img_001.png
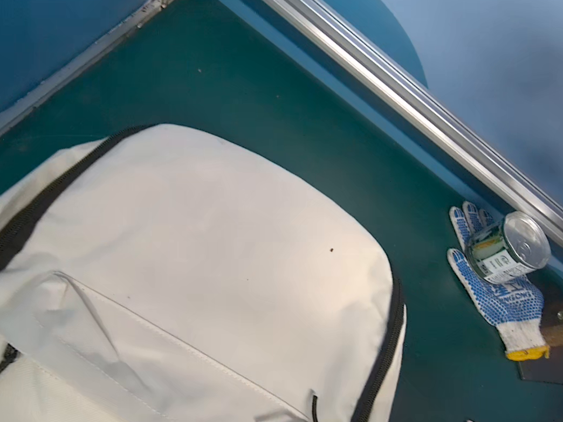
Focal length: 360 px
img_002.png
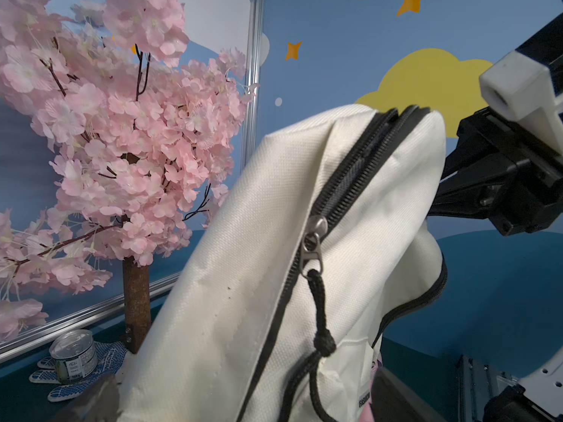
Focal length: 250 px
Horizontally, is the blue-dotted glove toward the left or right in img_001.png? right
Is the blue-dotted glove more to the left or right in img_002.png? left
